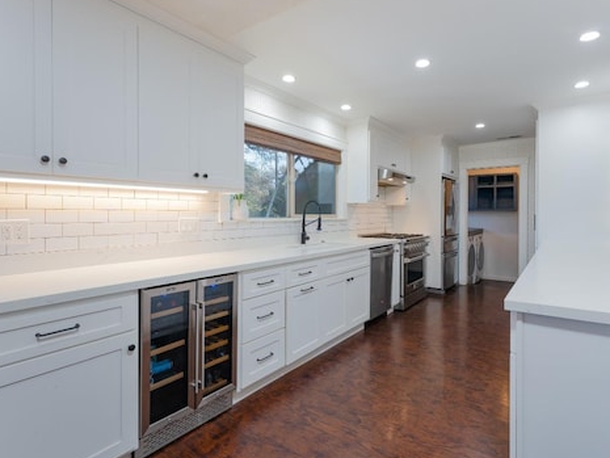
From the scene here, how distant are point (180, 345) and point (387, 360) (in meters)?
1.71

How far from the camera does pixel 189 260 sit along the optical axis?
2394mm

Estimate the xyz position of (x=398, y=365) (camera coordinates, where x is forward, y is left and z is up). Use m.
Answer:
(2.77, -0.76, -1.09)

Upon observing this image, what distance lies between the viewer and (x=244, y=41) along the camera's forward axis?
240 cm

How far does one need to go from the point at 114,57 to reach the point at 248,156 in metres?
1.45

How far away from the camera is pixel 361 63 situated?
8.90ft

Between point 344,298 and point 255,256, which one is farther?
point 344,298

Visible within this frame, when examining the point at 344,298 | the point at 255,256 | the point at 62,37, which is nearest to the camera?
the point at 62,37

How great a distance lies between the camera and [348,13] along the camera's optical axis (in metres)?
2.04

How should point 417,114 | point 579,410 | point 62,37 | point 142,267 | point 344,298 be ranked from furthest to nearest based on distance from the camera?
point 417,114 → point 344,298 → point 142,267 → point 62,37 → point 579,410

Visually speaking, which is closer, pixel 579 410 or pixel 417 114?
pixel 579 410

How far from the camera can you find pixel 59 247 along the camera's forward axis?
78.6 inches

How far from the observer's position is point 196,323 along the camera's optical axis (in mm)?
1961

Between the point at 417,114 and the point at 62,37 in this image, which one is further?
the point at 417,114

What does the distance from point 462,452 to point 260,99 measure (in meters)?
3.00

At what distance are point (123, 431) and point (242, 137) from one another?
1.89 m

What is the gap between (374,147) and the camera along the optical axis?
14.2 feet

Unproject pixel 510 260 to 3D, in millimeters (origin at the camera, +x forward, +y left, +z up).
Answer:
(6102, -3778, -570)

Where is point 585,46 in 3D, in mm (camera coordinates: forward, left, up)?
(2319, -2028, 1316)

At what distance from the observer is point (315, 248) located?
3.18 metres

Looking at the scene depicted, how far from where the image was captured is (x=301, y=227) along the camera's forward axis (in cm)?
374

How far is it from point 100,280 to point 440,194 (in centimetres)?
457

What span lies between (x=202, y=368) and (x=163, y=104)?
1.56 metres
